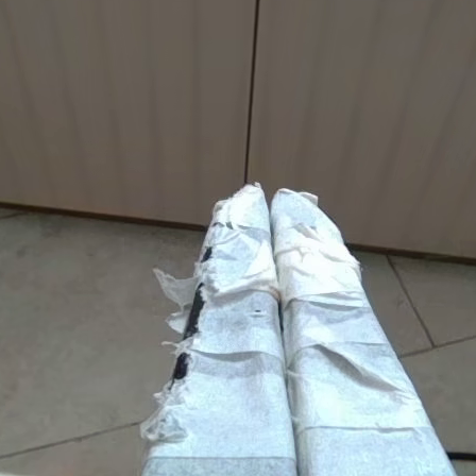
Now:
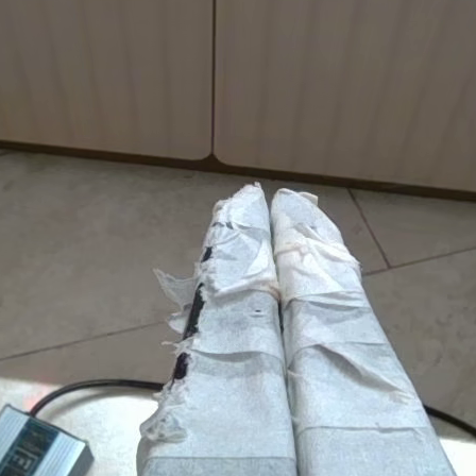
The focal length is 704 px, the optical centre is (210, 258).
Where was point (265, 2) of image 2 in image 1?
[308, 74]
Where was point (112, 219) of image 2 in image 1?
[133, 290]
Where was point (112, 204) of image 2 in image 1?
[133, 272]
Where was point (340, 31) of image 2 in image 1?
[390, 105]
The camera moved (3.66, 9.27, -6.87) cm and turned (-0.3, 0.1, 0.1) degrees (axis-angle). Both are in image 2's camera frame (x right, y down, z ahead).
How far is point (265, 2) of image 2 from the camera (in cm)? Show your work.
Same point in image 1: (308, 74)
Lens distortion: small
Without the rotation = (308, 74) rotated by (0.3, -0.1, -0.1) degrees = (307, 70)
Disparity in y = 70 - 2 = 68 px
Pixels from centre = 70 - 258 = -188 px
Depth = (focal length * move down - pixels from centre * move ahead) / disparity = (704 * 9.27 - (-188) * (-6.87)) / 68 = (6526.08 - 1291.56) / 68 = 5234.52 / 68 = 77.0 cm
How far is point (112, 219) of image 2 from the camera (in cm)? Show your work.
Same point in image 1: (133, 290)
Lens distortion: small
Without the rotation = (133, 290) rotated by (0.3, -0.1, -0.1) degrees = (132, 286)
Disparity in y = 286 - 219 = 67 px
Pixels from centre = 286 - 258 = 28 px
Depth = (focal length * move down - pixels from centre * move ahead) / disparity = (704 * 9.27 - 28 * (-6.87)) / 67 = (6526.08 - (-192.36)) / 67 = 6718.44 / 67 = 100.3 cm
